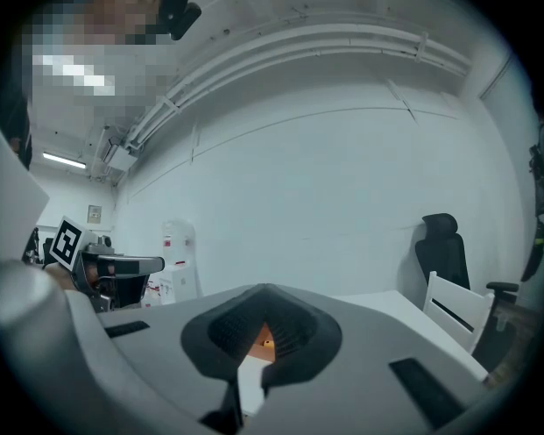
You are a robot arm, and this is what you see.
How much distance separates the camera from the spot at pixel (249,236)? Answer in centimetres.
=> 106.3 cm
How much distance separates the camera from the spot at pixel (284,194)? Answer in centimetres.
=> 100.5 cm
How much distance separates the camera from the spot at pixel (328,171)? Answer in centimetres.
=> 91.4 cm
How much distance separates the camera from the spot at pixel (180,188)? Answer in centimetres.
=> 145.1 cm
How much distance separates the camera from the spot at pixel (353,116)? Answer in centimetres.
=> 87.9 cm
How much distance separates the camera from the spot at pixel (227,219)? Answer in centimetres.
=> 115.0 cm
